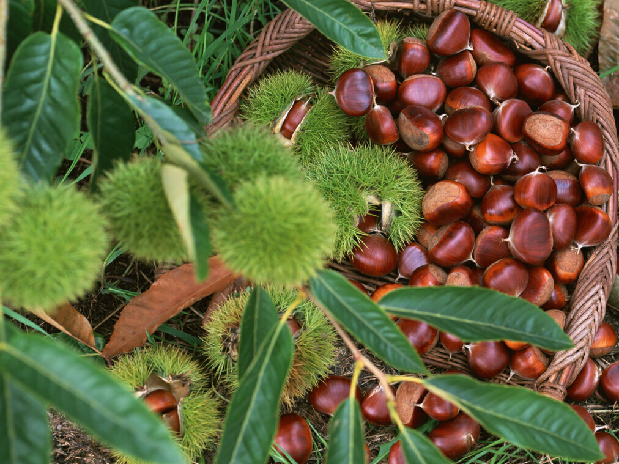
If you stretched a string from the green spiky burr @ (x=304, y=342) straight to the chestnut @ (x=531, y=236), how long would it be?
My estimate is 15.1cm.

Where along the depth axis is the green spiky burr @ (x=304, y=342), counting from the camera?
Around 39.9cm.

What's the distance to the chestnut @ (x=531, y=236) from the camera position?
Somewhere near 41.9cm.

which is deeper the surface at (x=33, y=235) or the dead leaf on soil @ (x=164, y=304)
My answer is the dead leaf on soil @ (x=164, y=304).

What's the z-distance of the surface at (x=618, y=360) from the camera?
The depth is 45.5cm.

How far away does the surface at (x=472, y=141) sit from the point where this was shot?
It's 43.9cm away.

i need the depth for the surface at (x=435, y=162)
45.4cm.

